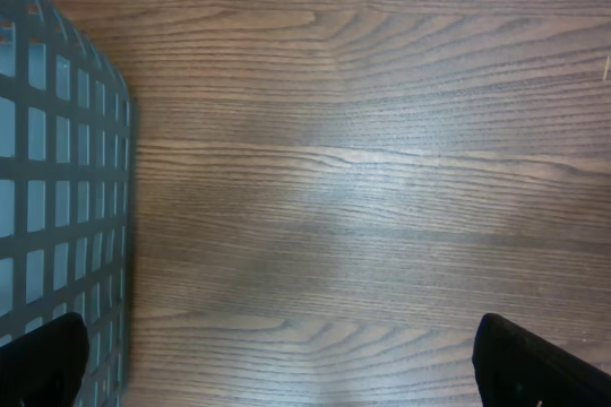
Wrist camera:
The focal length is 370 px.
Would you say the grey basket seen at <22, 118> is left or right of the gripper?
Left
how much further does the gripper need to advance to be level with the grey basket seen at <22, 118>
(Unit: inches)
About 4.7 in
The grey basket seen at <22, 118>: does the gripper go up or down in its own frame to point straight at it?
Up
